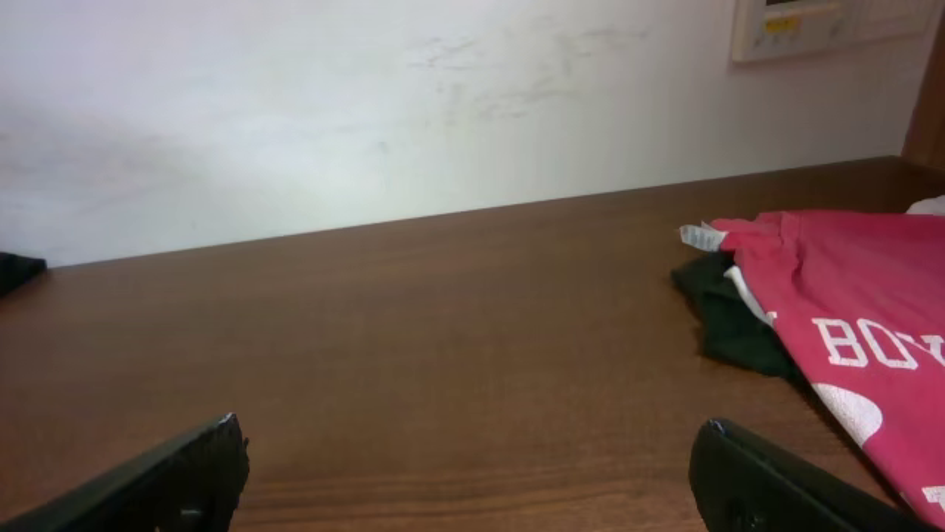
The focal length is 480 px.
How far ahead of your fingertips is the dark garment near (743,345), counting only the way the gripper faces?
212 mm in the pointing direction.

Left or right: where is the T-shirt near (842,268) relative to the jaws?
Right for the T-shirt near (842,268).

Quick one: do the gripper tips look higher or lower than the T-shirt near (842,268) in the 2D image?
In the 2D image, the gripper tips appear lower than the T-shirt near (842,268).

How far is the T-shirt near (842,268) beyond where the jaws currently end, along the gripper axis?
270 mm forward.

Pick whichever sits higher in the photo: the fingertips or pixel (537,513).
In the photo, the fingertips appear higher than pixel (537,513).

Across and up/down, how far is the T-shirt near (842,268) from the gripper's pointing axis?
Aligning the claw with the T-shirt near (842,268) in gripper coordinates takes 293 mm to the right and 87 mm down.

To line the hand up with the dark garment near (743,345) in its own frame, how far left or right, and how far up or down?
It's 192 mm to the right and 119 mm down.

